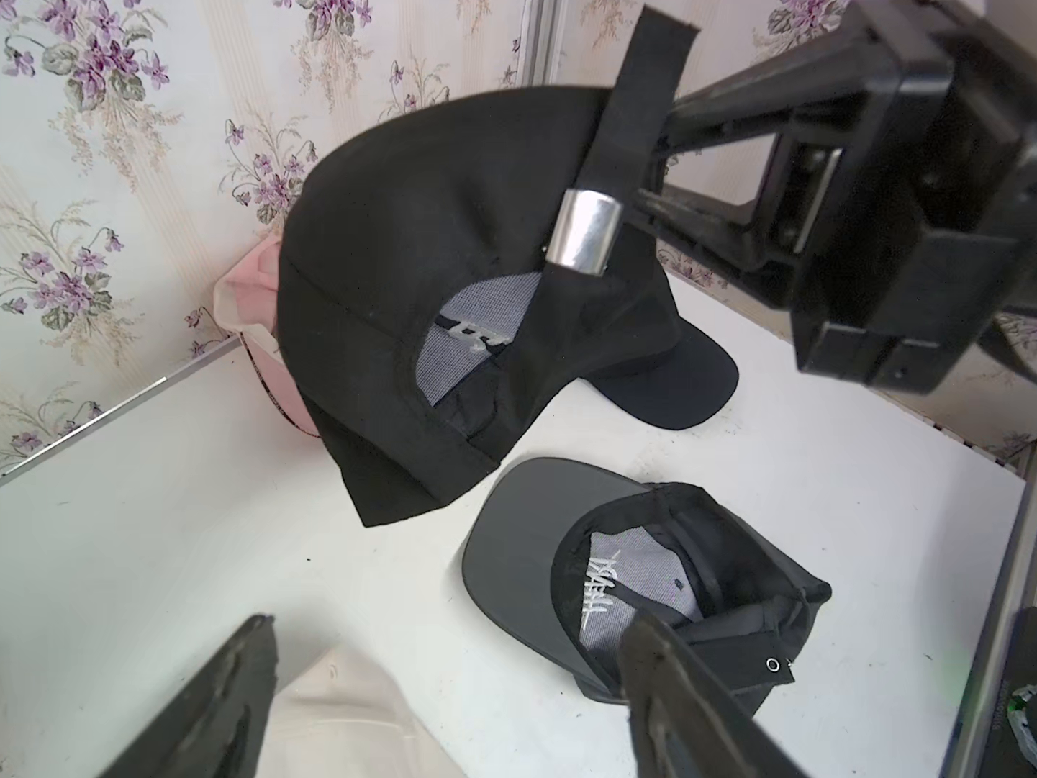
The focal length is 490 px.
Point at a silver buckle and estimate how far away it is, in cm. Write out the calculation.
Pixel: (582, 235)
Edge pixels: (555, 222), (613, 239)
Apparent size = √((613 − 555)² + (239 − 222)²) = 60 px
Actual size ≈ 1.8 cm
Distance from the camera = focal length × actual size / apparent size = 490 × 1.8 / 60 = 14.7 cm
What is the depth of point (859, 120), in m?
0.114
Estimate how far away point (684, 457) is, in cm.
51.0
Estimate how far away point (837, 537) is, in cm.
46.0
